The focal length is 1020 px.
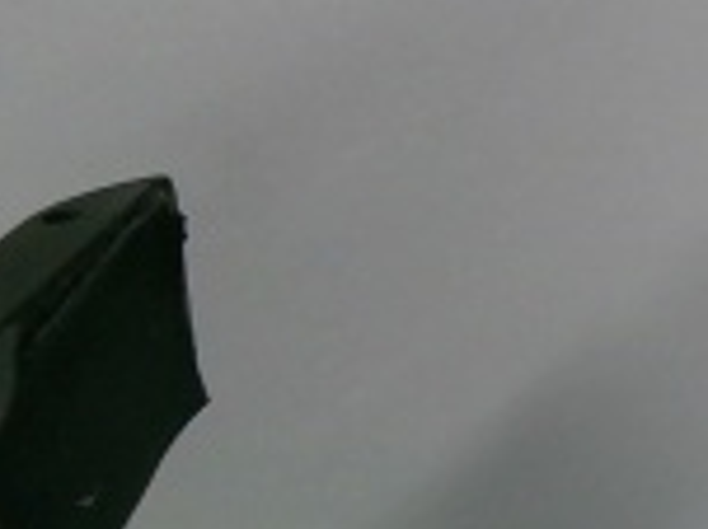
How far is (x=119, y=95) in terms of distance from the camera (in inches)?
7.52

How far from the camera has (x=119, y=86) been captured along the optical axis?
192 mm

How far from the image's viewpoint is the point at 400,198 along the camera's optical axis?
0.172 metres

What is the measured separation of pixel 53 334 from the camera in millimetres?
77

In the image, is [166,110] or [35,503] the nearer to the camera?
[35,503]

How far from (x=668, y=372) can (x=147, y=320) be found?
90 mm

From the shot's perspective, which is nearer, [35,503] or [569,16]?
[35,503]

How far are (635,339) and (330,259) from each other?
0.167 ft

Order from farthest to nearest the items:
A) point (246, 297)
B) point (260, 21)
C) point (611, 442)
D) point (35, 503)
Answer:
point (260, 21) > point (246, 297) > point (611, 442) > point (35, 503)

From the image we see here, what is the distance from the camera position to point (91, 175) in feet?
0.609

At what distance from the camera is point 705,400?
149mm

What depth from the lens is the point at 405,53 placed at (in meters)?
0.183

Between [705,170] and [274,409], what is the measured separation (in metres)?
0.079

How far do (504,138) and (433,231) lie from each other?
0.068ft

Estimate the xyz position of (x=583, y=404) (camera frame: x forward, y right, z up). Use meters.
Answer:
(0.153, 0.035, -0.021)

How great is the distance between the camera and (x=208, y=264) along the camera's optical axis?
0.572 ft

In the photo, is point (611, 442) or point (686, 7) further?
point (686, 7)

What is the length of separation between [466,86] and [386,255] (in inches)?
1.36

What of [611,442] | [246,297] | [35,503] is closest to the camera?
[35,503]

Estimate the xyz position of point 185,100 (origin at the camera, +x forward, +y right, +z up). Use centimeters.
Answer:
(18.8, -2.9, 3.0)

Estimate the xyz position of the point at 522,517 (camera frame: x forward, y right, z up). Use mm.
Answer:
(148, 25, -36)

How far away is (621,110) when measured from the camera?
0.560 ft

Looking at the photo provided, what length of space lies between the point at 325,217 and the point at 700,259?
0.204 ft
